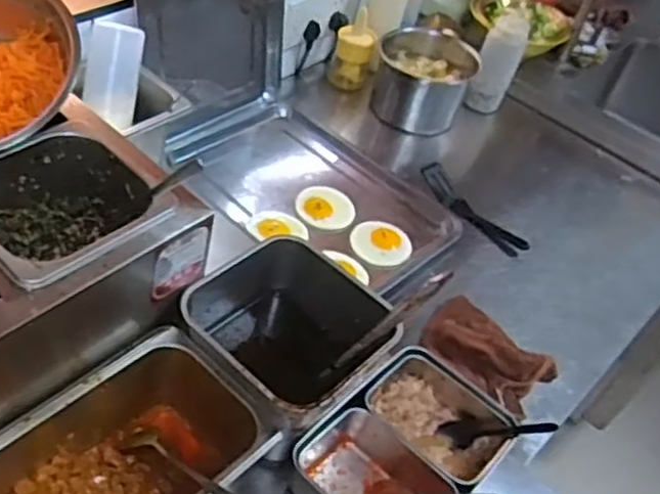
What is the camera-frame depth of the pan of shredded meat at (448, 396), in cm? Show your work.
Edge pixels: (386, 364), (498, 462)
Physical size across the view: about 15.8 cm
Size in the image = sqrt((498 - 386)^2 + (462 - 364)^2) = 149 px
Focal length: about 740 px
Distance = focal length * physical size / size in the image = 740 * 15.8 / 149 = 78.5 cm
